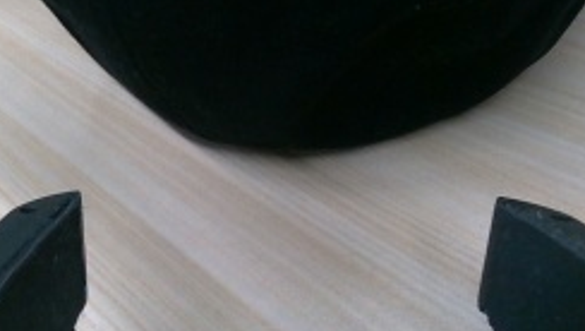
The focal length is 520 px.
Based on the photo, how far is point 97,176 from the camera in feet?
0.55

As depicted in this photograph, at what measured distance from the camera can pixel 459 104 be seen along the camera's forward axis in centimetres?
16.9

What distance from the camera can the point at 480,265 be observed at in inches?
5.60

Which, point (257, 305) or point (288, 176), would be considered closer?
point (257, 305)

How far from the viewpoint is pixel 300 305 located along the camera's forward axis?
0.14m

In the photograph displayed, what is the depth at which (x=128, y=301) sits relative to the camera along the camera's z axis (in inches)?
5.44

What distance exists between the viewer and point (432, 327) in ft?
0.43

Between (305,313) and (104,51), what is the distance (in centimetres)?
9.4

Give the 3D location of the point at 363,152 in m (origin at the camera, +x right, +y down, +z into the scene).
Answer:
(0.022, -0.004, 0.170)

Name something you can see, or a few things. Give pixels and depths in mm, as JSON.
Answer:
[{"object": "cap", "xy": [312, 27], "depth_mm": 125}]

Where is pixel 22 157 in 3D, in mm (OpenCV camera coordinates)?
(-97, -3, 177)

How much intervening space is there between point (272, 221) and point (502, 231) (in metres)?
0.07

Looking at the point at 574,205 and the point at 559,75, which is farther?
the point at 559,75

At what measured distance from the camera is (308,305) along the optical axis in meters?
0.14

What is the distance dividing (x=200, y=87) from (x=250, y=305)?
0.06 meters

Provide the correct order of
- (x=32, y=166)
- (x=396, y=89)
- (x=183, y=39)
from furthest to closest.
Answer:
(x=32, y=166)
(x=396, y=89)
(x=183, y=39)

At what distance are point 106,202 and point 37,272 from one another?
9.3 cm

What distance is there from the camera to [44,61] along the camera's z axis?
0.21 m
